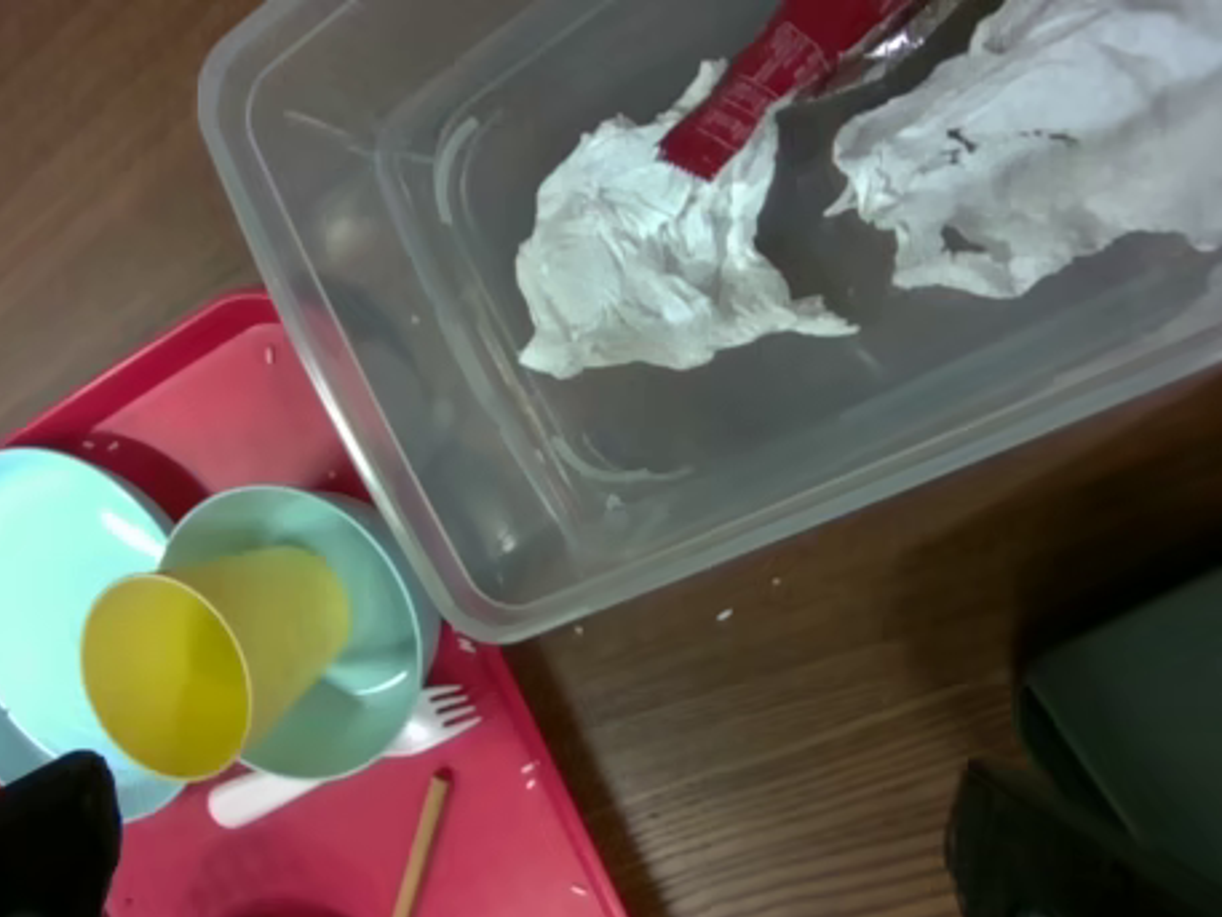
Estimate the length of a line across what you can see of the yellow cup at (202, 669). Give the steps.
Real size ≈ 9.4 cm
Endpoints: (90, 693), (346, 639)
Size in pixels = √((346 - 90)² + (693 - 639)²) = 262 px
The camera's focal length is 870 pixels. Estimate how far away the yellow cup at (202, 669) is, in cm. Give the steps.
Distance from the camera = focal length × real size / size in pixels = 870 × 9.4 / 262 = 31.2 cm
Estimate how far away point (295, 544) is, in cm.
35.1
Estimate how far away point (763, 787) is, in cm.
33.5
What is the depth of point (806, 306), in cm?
28.4
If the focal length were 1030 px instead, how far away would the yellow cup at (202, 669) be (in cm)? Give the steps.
Distance from the camera = focal length × real size / size in pixels = 1030 × 9.4 / 262 = 37.0 cm
